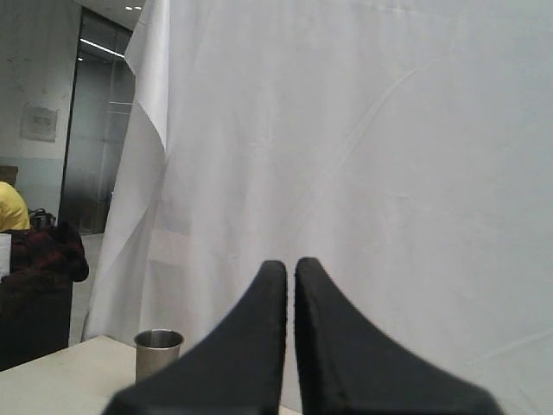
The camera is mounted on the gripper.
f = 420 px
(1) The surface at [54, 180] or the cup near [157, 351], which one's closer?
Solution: The cup near [157, 351].
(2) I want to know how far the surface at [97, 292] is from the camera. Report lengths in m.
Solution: 1.068 m.
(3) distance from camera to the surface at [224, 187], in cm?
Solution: 92.6 cm.
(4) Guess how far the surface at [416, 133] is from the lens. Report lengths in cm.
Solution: 77.7 cm.
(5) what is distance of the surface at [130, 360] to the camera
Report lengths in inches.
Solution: 38.4 in.
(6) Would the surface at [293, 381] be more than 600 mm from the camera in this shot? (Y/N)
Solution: Y.
